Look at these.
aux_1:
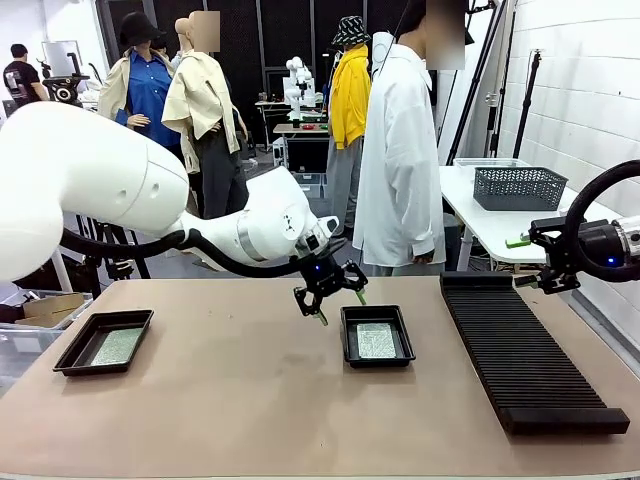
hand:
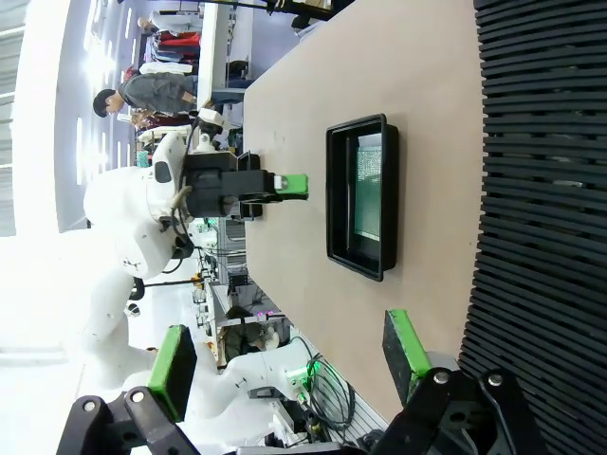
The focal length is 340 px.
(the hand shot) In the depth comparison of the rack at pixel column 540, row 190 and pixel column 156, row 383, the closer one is pixel column 156, row 383.
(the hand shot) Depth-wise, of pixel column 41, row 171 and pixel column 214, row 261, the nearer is pixel column 214, row 261.
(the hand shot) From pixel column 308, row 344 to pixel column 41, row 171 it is four hundred ten centimetres.
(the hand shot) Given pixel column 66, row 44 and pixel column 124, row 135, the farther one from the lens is pixel column 124, row 135.
